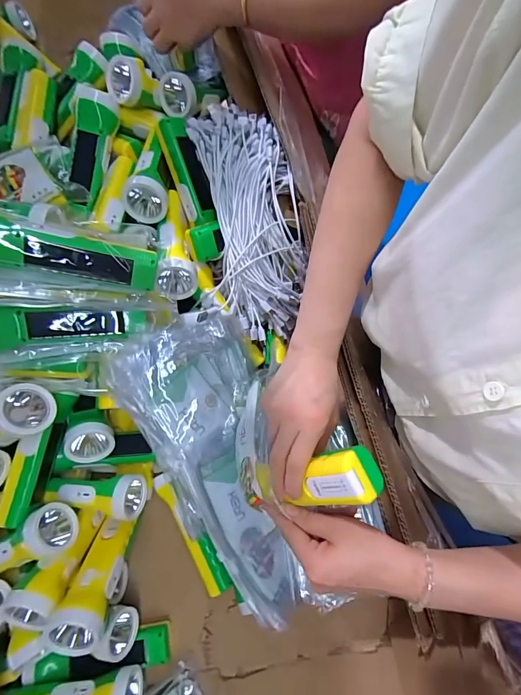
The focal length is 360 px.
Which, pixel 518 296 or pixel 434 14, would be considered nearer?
pixel 518 296

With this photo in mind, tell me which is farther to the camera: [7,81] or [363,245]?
[7,81]

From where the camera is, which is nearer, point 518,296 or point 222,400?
point 518,296

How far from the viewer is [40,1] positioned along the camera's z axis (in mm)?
755

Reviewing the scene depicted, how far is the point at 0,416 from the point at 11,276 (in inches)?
5.26

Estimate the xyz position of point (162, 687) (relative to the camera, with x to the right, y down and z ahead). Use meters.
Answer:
(-0.119, 0.425, 0.428)

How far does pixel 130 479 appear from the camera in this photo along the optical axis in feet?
1.436

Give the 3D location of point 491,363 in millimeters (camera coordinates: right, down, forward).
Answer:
(136, 11, 199)

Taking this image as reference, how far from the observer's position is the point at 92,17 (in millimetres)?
783

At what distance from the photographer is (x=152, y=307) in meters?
0.421

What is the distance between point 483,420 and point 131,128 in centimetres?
57.9

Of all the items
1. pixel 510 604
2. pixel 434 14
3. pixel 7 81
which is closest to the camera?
pixel 434 14

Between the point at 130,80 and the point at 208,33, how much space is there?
12.0cm

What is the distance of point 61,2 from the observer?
2.513 feet

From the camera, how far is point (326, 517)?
1.043 ft

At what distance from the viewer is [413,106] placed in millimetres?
248

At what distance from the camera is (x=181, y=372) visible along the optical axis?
1.399ft

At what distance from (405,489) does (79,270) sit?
423mm

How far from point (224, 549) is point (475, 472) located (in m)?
0.305

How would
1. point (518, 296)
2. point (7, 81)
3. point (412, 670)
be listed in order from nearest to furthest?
point (518, 296), point (412, 670), point (7, 81)

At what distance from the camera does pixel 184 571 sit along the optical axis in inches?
19.26

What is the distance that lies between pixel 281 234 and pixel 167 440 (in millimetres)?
301

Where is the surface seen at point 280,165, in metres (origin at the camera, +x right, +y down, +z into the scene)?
(0.032, -0.244, 0.507)
